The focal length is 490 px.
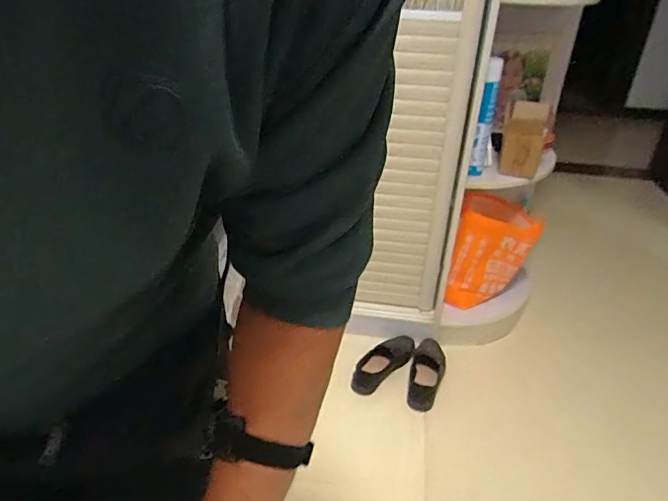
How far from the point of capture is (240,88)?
8.57 inches

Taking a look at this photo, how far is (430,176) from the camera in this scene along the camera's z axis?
148.9 cm

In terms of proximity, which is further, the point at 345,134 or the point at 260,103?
the point at 345,134

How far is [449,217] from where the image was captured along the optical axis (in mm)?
1510

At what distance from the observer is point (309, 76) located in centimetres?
24.2

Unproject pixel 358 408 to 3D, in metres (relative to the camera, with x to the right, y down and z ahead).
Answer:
(0.075, 0.481, 1.502)

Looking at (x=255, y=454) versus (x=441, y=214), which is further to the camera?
(x=441, y=214)

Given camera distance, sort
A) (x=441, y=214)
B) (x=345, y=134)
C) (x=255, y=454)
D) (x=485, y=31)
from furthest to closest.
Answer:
(x=441, y=214), (x=485, y=31), (x=255, y=454), (x=345, y=134)

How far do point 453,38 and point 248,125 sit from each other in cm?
122.2

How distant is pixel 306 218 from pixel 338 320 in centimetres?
11.3

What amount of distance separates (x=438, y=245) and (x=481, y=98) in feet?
1.525

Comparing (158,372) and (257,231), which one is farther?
(158,372)

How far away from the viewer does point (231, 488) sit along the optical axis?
0.403m

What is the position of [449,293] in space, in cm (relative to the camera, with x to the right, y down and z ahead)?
(41.0, 15.4, 174.9)

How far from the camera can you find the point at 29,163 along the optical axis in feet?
0.821

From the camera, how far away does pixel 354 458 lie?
1.425 meters

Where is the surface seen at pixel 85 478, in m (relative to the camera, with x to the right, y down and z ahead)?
(-0.291, 0.266, 0.577)

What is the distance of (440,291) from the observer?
5.254ft

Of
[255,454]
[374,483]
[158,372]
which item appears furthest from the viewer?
[374,483]

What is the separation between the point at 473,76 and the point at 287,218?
1158mm

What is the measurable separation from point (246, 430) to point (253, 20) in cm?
31.8

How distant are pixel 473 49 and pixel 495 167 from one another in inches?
16.91

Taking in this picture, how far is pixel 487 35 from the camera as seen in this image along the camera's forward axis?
1.251 m
